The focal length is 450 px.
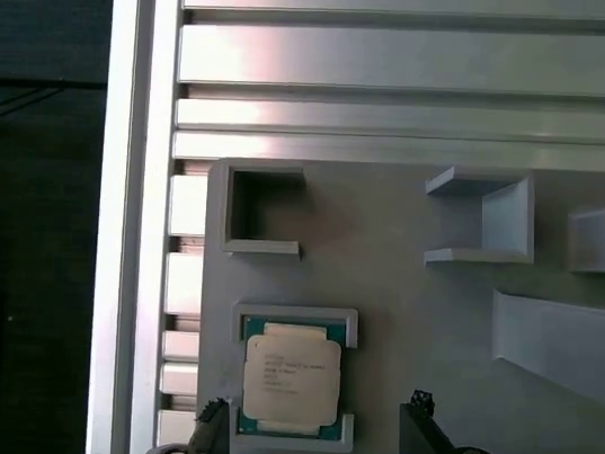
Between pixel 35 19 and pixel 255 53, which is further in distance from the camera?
pixel 35 19

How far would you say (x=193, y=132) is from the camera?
230 millimetres

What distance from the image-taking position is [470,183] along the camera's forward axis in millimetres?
189

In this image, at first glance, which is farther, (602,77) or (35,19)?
(35,19)

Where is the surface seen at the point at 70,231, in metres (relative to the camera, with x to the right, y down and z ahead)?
(-0.571, 0.011, 1.074)

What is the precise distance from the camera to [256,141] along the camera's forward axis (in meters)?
0.230

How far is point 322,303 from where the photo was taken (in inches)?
8.54

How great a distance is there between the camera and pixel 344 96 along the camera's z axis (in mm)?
233

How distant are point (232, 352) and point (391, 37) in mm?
177

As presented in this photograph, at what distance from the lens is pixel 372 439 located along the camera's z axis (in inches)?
8.35

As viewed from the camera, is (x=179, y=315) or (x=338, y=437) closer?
(x=338, y=437)

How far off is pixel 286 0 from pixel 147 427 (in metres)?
0.231

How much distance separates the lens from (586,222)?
208 millimetres

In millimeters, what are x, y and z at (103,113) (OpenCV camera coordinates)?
(-496, -283, 1096)

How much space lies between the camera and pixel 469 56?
231mm

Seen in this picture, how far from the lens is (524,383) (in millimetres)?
214

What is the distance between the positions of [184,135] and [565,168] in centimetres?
19.3

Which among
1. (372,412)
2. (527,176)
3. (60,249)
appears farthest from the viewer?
(60,249)

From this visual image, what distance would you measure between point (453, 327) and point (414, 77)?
126mm

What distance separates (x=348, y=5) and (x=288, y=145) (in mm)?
79

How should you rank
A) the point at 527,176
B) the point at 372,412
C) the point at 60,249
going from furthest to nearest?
the point at 60,249 > the point at 372,412 > the point at 527,176

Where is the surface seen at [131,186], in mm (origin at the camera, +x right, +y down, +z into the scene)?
(-89, -21, 229)

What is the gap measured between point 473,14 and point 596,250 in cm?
13.1
